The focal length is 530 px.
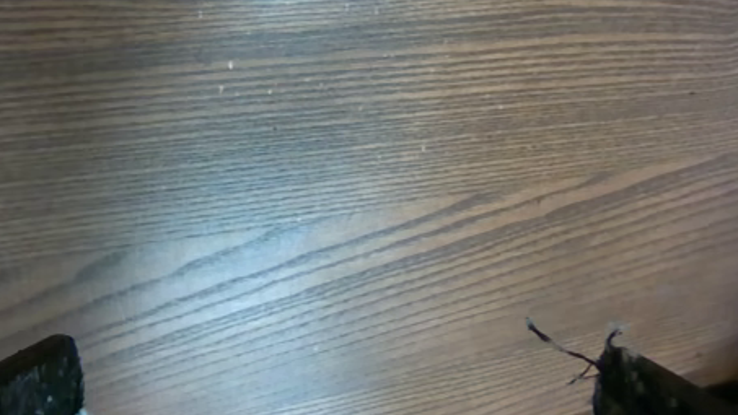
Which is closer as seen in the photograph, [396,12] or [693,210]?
[396,12]

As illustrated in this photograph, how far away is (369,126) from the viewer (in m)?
0.24

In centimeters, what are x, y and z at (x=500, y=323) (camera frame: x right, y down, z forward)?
(7.9, 7.0, 32.8)

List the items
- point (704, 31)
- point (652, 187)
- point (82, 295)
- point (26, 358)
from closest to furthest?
point (26, 358), point (82, 295), point (704, 31), point (652, 187)

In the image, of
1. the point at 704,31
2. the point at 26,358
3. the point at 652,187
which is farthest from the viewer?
the point at 652,187

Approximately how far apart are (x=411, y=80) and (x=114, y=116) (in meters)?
0.13

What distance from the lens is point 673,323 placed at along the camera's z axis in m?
0.38

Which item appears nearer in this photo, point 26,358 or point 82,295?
point 26,358

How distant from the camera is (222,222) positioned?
243 millimetres

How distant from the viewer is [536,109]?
263 millimetres

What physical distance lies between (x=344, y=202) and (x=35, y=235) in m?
0.14

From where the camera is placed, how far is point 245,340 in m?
0.28

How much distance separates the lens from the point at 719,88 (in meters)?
0.29

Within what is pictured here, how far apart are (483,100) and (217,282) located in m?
0.15

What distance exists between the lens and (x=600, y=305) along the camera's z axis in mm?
345

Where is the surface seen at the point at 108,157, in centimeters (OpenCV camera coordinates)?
(-10.9, -2.1, 21.5)

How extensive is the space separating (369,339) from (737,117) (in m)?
0.24

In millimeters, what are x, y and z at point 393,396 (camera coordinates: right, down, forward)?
(15, 116, 331)

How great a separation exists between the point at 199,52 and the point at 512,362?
0.27m

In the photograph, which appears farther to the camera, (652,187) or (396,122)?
(652,187)

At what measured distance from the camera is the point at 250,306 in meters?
0.27

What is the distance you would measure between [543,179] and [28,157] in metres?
0.24

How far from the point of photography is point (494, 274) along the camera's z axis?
1.007ft
